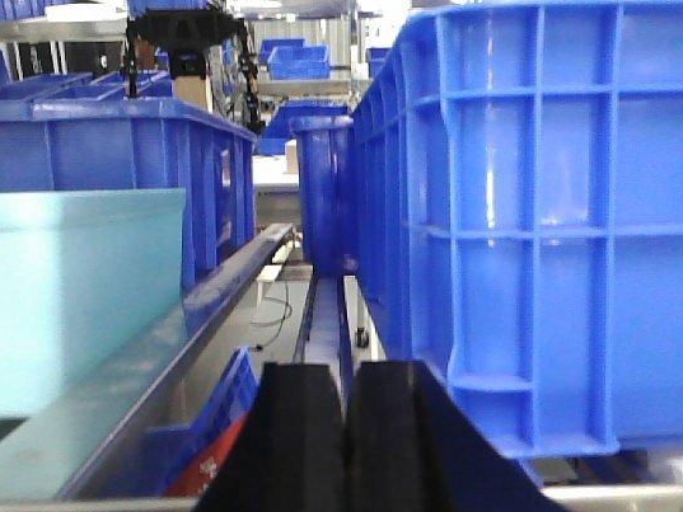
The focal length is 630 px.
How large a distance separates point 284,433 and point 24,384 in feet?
0.813

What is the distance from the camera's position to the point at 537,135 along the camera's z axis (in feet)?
0.776

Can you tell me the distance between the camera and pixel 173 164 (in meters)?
0.545

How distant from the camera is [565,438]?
26.0cm

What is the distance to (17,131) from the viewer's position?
0.510 meters

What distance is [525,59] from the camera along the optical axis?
0.778ft

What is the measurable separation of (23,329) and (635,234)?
0.263 metres

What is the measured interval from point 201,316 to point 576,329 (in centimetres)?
27.2

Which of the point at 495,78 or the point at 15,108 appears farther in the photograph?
the point at 15,108

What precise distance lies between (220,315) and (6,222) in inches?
8.37

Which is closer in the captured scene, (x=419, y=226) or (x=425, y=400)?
(x=425, y=400)

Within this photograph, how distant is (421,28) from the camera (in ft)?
0.821

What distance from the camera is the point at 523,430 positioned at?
0.849 feet

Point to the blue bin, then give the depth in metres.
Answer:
(55, 299), 0.288 metres

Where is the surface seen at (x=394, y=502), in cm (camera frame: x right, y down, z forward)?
(0.6, 3.0, 7.8)

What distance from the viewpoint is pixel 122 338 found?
1.260ft

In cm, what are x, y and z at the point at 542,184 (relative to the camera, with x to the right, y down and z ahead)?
(7.9, -2.8, 24.6)

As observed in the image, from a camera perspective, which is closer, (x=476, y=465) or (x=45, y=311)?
(x=476, y=465)
